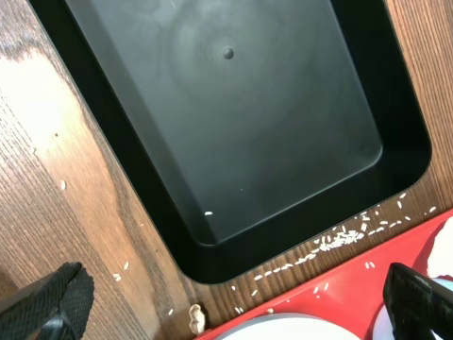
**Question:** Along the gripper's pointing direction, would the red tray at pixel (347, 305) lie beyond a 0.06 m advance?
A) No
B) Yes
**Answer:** B

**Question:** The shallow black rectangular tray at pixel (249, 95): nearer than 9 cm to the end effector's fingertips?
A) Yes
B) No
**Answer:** B

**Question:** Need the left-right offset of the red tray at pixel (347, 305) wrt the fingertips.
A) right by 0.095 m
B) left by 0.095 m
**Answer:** A

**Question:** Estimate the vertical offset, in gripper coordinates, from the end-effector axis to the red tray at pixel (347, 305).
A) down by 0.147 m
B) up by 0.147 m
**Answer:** A

